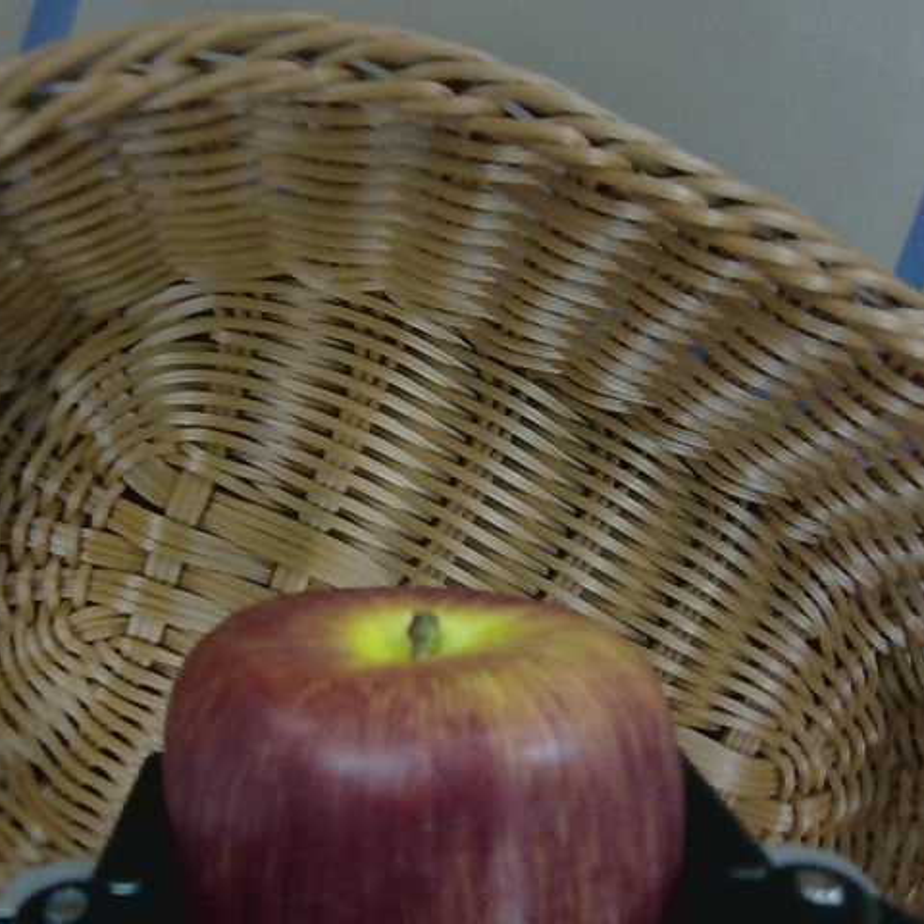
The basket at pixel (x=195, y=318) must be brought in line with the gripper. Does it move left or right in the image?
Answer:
right
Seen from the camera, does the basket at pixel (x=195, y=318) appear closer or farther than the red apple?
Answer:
farther
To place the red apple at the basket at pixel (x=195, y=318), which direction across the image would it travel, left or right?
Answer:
left
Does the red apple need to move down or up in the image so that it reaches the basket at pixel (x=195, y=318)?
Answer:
up
